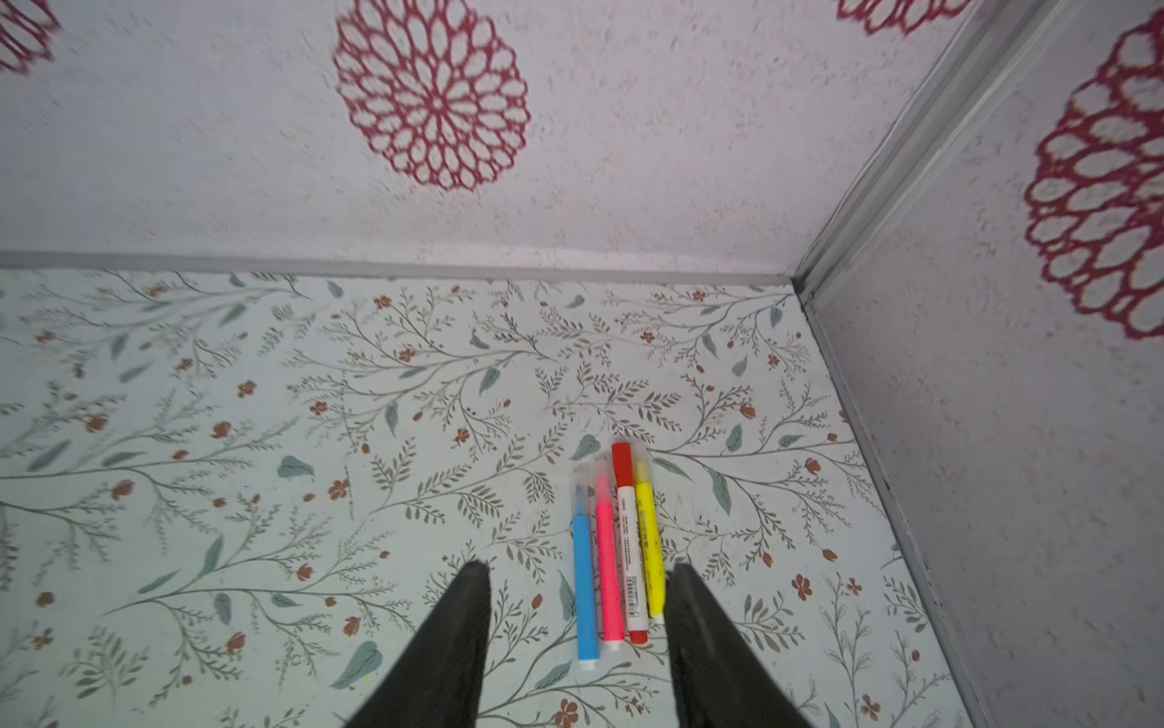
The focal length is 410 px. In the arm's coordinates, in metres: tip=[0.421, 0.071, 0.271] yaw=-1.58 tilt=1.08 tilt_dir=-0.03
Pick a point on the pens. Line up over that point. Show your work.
Pens: pixel (613, 562)
Where the gripper would land: (557, 634)
Error right in the image: about 0.043 m
Error up in the image: about 0.045 m
Image right, in the arm's axes = (cos(yaw), sin(yaw)) = (cos(-1.58), sin(-1.58)) = (-0.009, -1.000)
Image up, in the arm's axes = (-sin(yaw), cos(yaw)) = (1.000, -0.009)
Move = error right * image right + error up * image up = 0.043 * (-0.009, -1.000) + 0.045 * (1.000, -0.009) = (0.045, -0.043) m
Target = tip + move = (0.421, 0.071) + (0.045, -0.043) = (0.466, 0.028) m
Length of the move = sqrt(0.045^2 + (-0.043)^2) = 0.062 m
Lined up before moving (within 0.02 m)? 0.062 >= 0.02, so no
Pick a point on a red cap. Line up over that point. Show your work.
Red cap: pixel (621, 463)
Where the gripper would land: (557, 634)
Error right in the image: about 0.054 m
Error up in the image: about 0.121 m
Image right, in the arm's axes = (cos(yaw), sin(yaw)) = (cos(-1.58), sin(-1.58)) = (-0.009, -1.000)
Image up, in the arm's axes = (-sin(yaw), cos(yaw)) = (1.000, -0.009)
Move = error right * image right + error up * image up = 0.054 * (-0.009, -1.000) + 0.121 * (1.000, -0.009) = (0.121, -0.055) m
Target = tip + move = (0.421, 0.071) + (0.121, -0.055) = (0.542, 0.016) m
Length of the move = sqrt(0.121^2 + (-0.055)^2) = 0.133 m
Lined up before moving (within 0.02 m)? 0.133 >= 0.02, so no
